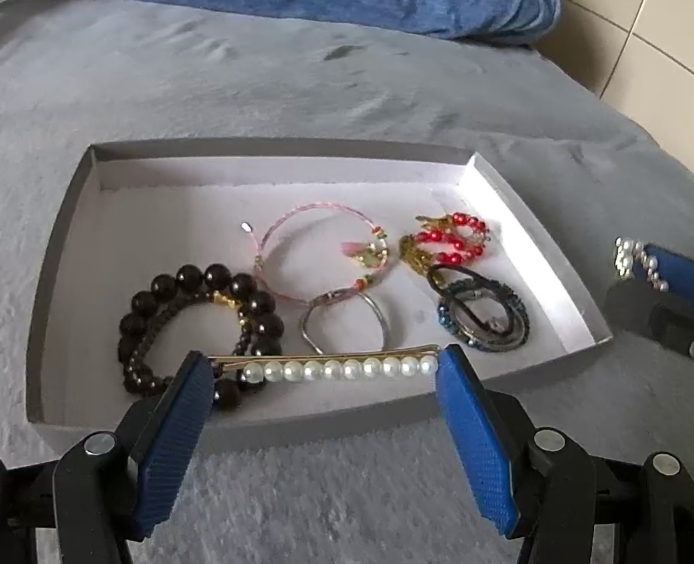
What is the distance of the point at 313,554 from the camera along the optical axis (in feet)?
0.478

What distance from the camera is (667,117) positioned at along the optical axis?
3.383 ft

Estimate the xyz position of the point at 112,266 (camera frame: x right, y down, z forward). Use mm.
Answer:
(-130, -7, 214)

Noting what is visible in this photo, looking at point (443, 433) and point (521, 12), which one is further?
point (521, 12)

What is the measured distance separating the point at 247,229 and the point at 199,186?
5.3 centimetres

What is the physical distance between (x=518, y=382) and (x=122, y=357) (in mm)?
188

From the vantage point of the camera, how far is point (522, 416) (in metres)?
0.087

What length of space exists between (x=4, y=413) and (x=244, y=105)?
0.333m

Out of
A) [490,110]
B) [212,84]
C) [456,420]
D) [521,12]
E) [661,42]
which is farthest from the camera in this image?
[661,42]

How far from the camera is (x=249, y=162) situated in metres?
0.275

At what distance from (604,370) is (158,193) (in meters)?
0.319

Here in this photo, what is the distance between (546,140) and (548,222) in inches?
8.57

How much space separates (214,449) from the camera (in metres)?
0.159

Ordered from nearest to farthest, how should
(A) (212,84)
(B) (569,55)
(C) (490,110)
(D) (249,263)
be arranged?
1. (D) (249,263)
2. (A) (212,84)
3. (C) (490,110)
4. (B) (569,55)

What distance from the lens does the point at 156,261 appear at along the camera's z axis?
0.738 ft

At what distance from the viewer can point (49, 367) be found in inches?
5.80

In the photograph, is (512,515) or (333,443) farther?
(333,443)

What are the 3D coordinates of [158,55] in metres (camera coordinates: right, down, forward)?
(-0.224, -0.268, 0.427)

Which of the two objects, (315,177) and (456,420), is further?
(315,177)

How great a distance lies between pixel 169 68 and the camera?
1.320ft

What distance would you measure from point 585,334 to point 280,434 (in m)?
0.189

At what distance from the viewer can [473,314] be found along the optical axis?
0.830 ft

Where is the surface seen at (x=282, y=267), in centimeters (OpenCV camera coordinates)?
(-3.7, -0.8, 24.5)
